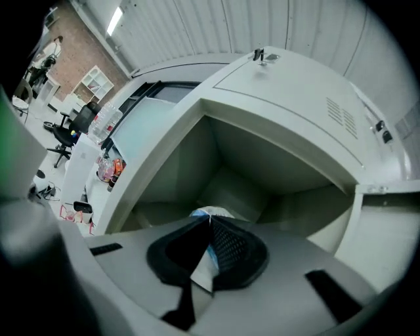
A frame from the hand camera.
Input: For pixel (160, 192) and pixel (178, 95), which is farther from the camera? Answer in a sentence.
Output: When pixel (160, 192) and pixel (178, 95) are compared by camera distance, the farther is pixel (178, 95).
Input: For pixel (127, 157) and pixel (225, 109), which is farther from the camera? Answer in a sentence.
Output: When pixel (127, 157) and pixel (225, 109) are compared by camera distance, the farther is pixel (127, 157).
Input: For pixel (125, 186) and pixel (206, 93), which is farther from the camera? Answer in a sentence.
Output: When pixel (125, 186) and pixel (206, 93) are compared by camera distance, the farther is pixel (206, 93).
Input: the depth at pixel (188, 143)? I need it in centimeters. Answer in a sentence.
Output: From the viewpoint of this photo, pixel (188, 143) is 20.6 centimetres away.
